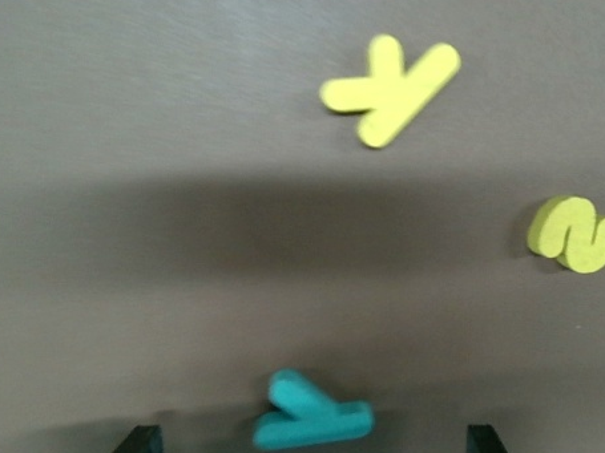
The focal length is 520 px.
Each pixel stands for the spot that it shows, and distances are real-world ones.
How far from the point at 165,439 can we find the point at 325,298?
6.4cm

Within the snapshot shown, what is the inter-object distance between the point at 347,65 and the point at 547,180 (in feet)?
0.22

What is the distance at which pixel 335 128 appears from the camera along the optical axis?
0.14 meters

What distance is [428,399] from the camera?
0.16 metres

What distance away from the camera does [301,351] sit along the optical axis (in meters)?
0.15

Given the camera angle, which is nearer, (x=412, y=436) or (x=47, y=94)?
(x=47, y=94)

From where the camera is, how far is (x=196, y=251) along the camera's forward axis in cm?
14.6

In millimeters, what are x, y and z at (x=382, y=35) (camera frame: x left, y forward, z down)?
(-21, 137, -51)

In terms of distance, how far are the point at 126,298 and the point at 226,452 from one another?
0.06 meters

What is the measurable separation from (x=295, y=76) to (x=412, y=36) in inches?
1.31

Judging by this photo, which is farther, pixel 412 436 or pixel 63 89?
pixel 412 436

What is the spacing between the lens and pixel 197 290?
0.15m

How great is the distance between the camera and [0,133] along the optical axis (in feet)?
0.46

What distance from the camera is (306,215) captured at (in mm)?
145

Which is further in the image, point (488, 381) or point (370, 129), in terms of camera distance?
point (488, 381)

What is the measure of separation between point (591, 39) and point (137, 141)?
5.04 inches

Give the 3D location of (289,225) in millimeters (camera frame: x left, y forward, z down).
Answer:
(3, 145, 0)

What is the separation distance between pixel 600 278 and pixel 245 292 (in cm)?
10.9

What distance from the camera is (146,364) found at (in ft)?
0.50

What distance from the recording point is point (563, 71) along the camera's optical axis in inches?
5.53

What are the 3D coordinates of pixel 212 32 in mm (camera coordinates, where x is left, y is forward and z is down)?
(23, 136, -50)
